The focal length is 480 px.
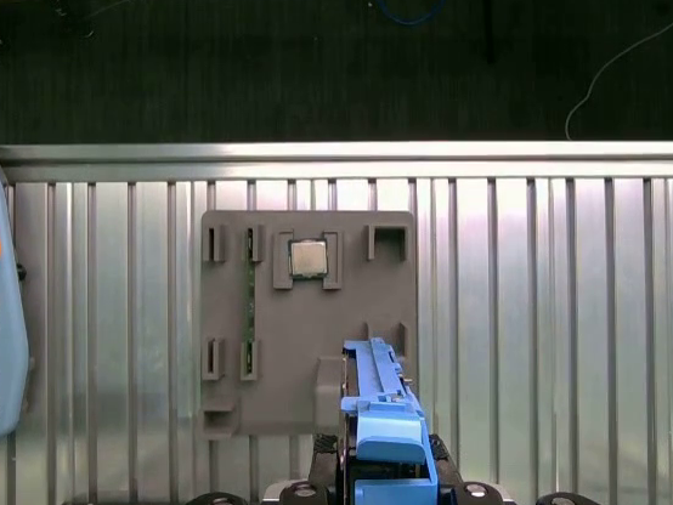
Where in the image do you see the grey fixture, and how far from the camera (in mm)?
[309, 357], 466 mm

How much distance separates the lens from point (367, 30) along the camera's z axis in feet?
4.25

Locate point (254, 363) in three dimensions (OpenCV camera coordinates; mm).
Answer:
(-76, 103, 448)

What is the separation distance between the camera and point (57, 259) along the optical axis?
0.48 metres

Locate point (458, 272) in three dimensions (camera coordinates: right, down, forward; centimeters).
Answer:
(12.1, 2.0, 47.4)

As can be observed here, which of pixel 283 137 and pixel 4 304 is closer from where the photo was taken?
pixel 4 304

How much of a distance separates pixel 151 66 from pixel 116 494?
114.6cm

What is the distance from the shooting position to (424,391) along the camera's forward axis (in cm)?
47.2

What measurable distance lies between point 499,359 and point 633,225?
192mm

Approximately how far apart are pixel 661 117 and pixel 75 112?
161.3cm

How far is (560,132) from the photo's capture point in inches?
51.04

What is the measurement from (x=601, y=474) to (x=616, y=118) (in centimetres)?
114.4

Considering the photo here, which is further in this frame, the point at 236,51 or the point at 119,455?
the point at 236,51

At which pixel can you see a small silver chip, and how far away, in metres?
(311, 260), 0.455 metres

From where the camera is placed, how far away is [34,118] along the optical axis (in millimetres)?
1311

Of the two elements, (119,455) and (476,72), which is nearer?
(119,455)

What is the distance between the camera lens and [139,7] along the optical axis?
1302 millimetres

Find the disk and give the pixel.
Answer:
(382, 398)

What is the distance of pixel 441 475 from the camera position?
0.12 meters

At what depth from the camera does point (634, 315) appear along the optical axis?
0.47 m
